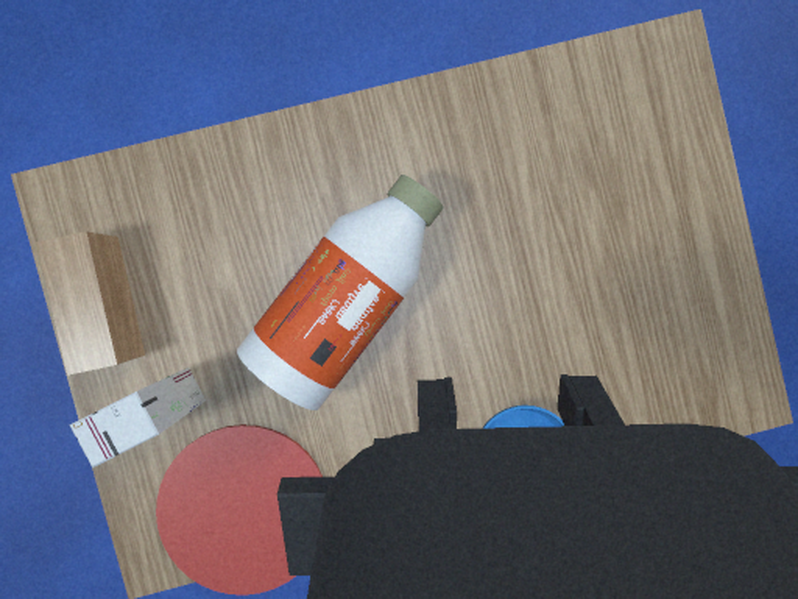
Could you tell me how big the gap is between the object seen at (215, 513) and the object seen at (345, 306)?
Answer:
3.2cm
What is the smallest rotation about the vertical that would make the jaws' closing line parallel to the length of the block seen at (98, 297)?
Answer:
80 degrees
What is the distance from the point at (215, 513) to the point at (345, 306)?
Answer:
15.9cm
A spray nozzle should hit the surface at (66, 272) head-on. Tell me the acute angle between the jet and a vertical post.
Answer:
0 degrees
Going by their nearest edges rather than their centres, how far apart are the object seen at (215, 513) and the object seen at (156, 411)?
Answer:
1.8cm
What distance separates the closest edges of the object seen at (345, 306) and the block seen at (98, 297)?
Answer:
6.2cm
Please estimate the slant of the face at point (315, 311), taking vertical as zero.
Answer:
79 degrees
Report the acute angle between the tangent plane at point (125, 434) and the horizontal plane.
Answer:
0 degrees
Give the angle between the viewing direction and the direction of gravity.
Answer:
3 degrees
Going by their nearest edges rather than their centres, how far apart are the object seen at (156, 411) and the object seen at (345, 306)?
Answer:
3.9cm
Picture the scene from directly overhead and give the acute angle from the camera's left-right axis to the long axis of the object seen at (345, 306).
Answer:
52 degrees
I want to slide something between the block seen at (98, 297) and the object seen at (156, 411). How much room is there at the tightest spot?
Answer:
1.8cm
